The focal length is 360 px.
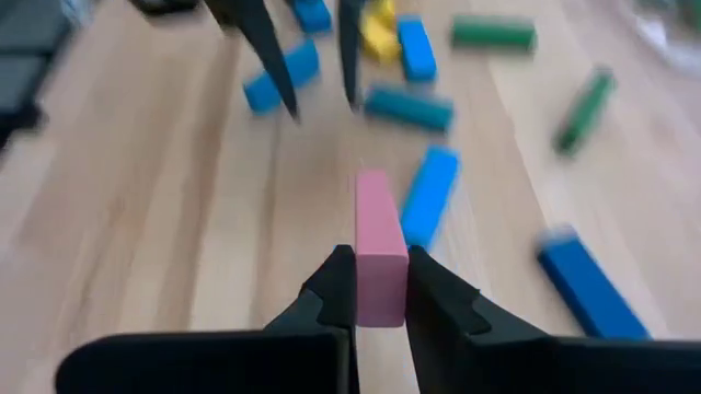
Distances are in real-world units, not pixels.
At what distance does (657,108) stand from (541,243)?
0.171 metres

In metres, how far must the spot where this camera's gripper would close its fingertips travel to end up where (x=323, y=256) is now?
0.132

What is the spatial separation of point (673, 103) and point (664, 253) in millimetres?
145

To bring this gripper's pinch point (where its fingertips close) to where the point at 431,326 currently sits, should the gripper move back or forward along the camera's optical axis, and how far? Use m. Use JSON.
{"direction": "back", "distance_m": 0.036}

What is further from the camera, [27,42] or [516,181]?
[27,42]

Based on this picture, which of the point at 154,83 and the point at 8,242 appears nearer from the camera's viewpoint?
the point at 8,242

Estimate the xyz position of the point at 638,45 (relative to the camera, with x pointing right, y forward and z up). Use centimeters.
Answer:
(26.7, 32.7, 14.4)

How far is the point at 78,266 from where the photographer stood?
9.52 inches

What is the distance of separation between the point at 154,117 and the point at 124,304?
0.546 feet

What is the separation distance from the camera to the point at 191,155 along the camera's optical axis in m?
0.287

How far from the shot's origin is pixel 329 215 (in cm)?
25.2

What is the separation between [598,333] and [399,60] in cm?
26.3

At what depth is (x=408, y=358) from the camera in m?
0.202

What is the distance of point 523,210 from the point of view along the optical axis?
0.246 meters

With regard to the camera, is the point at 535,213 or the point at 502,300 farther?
the point at 535,213

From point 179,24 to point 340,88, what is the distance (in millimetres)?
209

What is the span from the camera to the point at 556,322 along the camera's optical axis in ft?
0.680

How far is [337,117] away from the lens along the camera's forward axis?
0.299m

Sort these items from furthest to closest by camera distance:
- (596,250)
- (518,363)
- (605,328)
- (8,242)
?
(8,242) → (596,250) → (605,328) → (518,363)

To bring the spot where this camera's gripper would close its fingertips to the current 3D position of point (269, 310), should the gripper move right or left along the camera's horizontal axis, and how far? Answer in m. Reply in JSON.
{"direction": "left", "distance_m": 0.061}

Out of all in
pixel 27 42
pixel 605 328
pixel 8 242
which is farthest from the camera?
pixel 27 42

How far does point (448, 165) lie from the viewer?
25.1cm

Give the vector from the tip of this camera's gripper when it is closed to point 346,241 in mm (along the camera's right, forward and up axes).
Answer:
(-14, 132, -10)

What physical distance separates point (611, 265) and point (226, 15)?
0.906 feet

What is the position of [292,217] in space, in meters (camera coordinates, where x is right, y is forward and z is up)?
(-0.041, 0.252, -0.013)

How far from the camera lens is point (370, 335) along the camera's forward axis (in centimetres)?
20.9

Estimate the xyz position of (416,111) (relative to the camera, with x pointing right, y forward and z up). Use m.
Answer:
(0.052, 0.280, 0.070)
